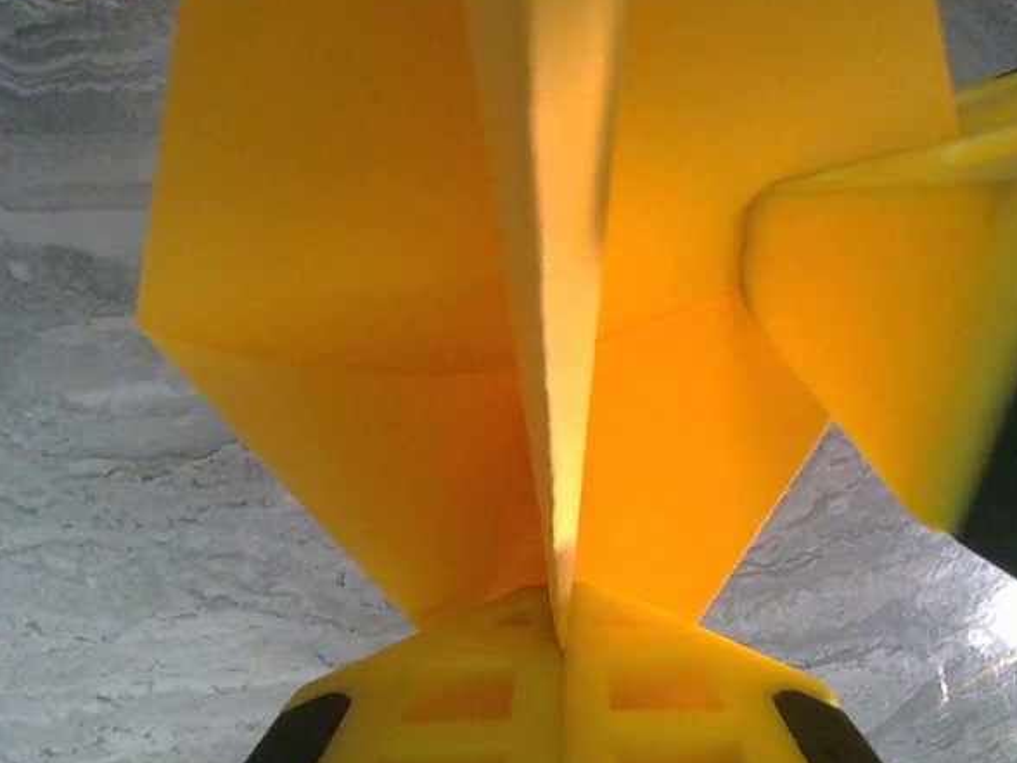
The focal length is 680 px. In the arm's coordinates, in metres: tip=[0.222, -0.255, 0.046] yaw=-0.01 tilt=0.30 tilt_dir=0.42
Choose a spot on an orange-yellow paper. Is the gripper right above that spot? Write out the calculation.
Orange-yellow paper: at (384, 284)
Going straight down, the gripper lands at: (508, 504)
Offset right in the image ~ -0.018 m
Offset up in the image ~ 0.045 m
Image right, in the arm's axes = (cos(yaw), sin(yaw)) = (cos(-0.01), sin(-0.01)) = (1.000, -0.010)
Image up, in the arm's axes = (-sin(yaw), cos(yaw)) = (0.010, 1.000)
Move = offset right * image right + offset up * image up = -0.018 * (1.000, -0.010) + 0.045 * (0.010, 1.000) = (-0.018, 0.045) m
Target = tip + move = (0.222, -0.255) + (-0.018, 0.045) = (0.204, -0.210) m
Distance to move = sqrt((-0.018)**2 + 0.045**2) = 0.048 m
Lined up (within 0.02 m)? 0.048 >= 0.02, so no
